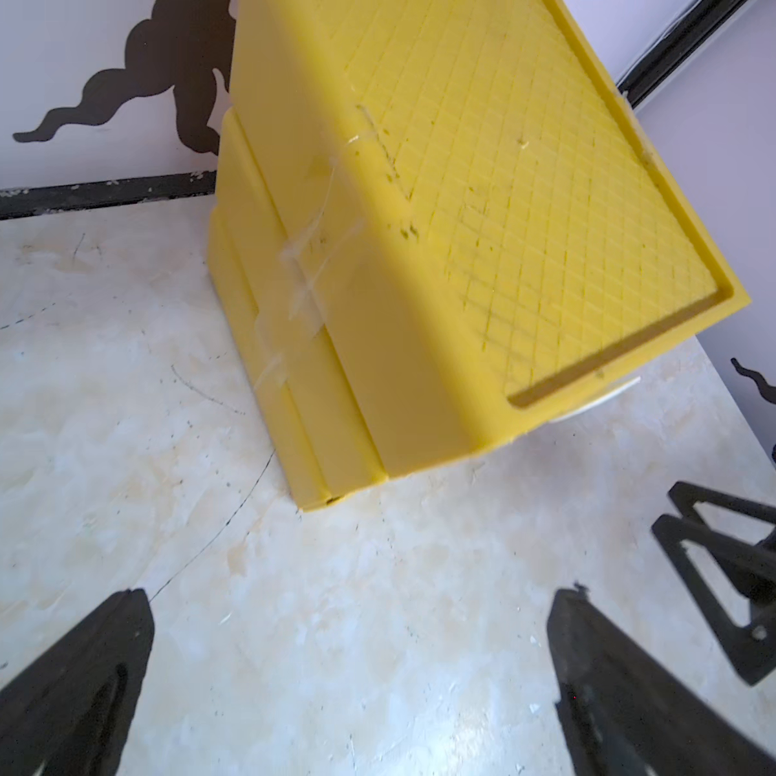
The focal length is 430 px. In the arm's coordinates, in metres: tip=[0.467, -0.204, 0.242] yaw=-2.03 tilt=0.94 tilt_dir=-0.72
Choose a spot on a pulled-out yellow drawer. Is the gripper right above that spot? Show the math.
Pulled-out yellow drawer: pixel (461, 246)
Where the gripper would land: (226, 592)
Error right in the image: about 0.047 m
Error up in the image: about 0.109 m
Image right, in the arm's axes = (cos(yaw), sin(yaw)) = (cos(-2.03), sin(-2.03)) = (-0.443, -0.896)
Image up, in the arm's axes = (-sin(yaw), cos(yaw)) = (0.896, -0.443)
Move = error right * image right + error up * image up = 0.047 * (-0.443, -0.896) + 0.109 * (0.896, -0.443) = (0.077, -0.090) m
Target = tip + move = (0.467, -0.204) + (0.077, -0.090) = (0.544, -0.294) m
Distance to move = sqrt(0.077^2 + (-0.090)^2) = 0.118 m
Lined up (within 0.02 m)? 0.118 >= 0.02, so no
